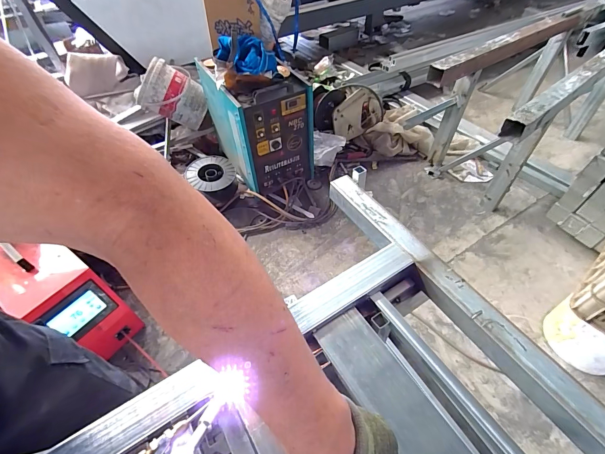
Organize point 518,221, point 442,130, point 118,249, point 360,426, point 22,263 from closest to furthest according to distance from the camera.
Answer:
point 118,249 → point 360,426 → point 22,263 → point 518,221 → point 442,130

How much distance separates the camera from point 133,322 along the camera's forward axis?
1247 millimetres

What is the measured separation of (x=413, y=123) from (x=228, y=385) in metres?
1.893

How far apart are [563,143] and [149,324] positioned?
2.651 metres

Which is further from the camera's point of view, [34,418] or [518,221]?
[518,221]

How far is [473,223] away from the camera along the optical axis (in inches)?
64.91

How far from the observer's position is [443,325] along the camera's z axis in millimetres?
1312

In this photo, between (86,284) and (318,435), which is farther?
(86,284)

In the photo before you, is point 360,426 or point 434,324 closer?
point 360,426

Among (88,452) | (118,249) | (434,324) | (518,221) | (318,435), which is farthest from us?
(518,221)

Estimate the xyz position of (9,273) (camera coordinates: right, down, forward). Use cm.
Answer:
(-106.2, 16.9, 113.5)

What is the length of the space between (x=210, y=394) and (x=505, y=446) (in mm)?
363

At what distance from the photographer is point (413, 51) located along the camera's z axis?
8.006ft

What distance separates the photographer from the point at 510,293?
1.387m

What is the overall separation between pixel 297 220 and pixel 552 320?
1.169 meters

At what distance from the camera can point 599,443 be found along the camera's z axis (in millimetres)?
364

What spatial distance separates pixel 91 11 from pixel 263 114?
1493mm

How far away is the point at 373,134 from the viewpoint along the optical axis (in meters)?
2.047

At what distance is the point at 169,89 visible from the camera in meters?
1.751

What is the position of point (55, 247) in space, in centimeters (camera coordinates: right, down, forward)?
(-89.5, 7.4, 113.5)

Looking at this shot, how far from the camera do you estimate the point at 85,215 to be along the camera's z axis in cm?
16.9

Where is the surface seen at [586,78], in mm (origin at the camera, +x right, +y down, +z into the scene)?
(1171, -612, 1292)

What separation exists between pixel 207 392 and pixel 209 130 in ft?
6.115
